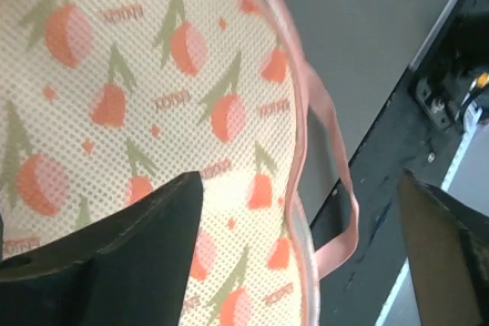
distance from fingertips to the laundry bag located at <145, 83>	12.0 centimeters
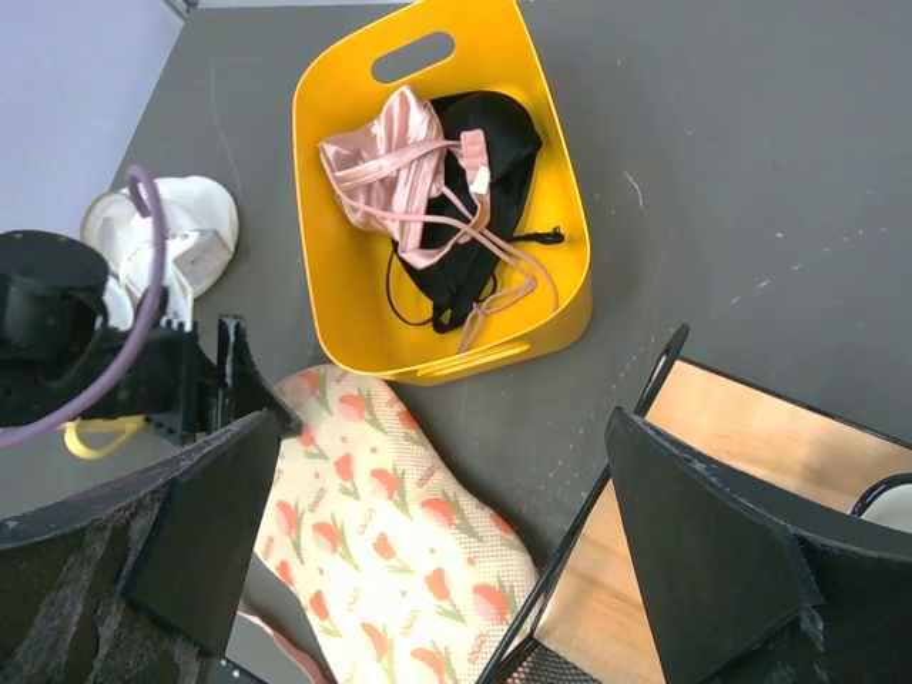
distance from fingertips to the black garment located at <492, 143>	37.8 centimeters
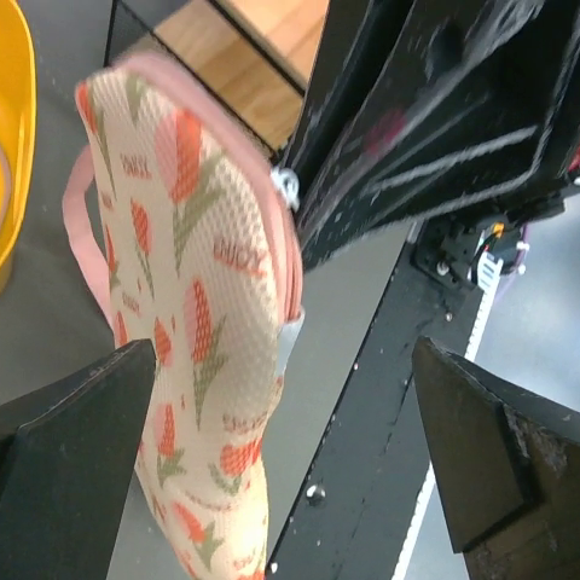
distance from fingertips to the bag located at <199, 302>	3.0 centimeters
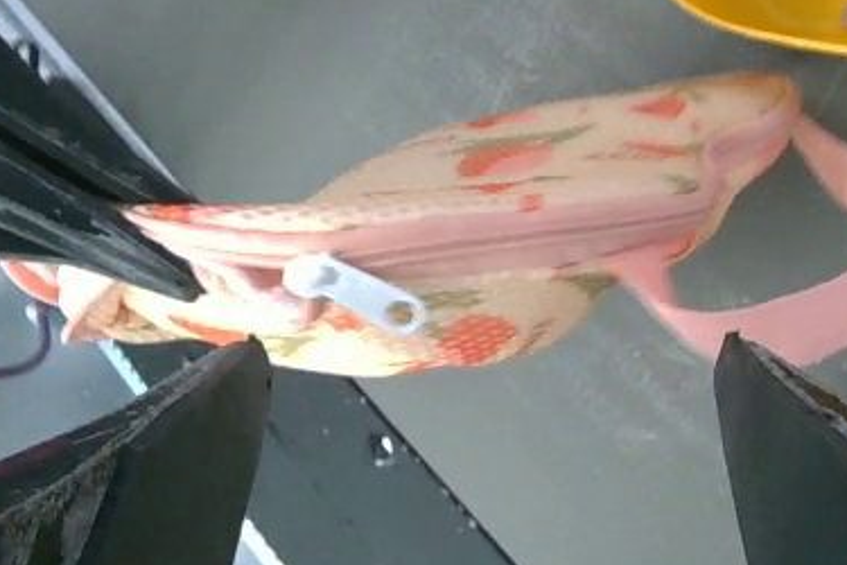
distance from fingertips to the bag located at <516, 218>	3.2 centimeters
